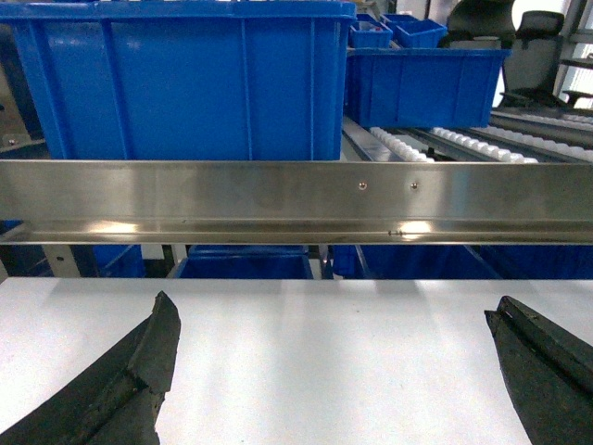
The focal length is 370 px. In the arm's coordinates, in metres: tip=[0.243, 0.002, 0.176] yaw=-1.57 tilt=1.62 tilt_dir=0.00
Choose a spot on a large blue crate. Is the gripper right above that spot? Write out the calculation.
Large blue crate: pixel (185, 84)
Spot straight below the gripper: below the picture
Error right in the picture ~ -0.129 m
Error up in the picture ~ 0.324 m
Picture right, in the arm's axes = (cos(yaw), sin(yaw)) = (cos(-1.57), sin(-1.57)) = (0.001, -1.000)
Picture up, in the arm's axes = (-sin(yaw), cos(yaw)) = (1.000, 0.001)
Move = error right * picture right + error up * picture up = -0.129 * (0.001, -1.000) + 0.324 * (1.000, 0.001) = (0.324, 0.129) m
Goal = tip + move = (0.243, 0.002) + (0.324, 0.129) = (0.567, 0.131) m
Length of the move = sqrt(0.324**2 + 0.129**2) = 0.349 m
Lined up (within 0.02 m)? 0.349 >= 0.02, so no
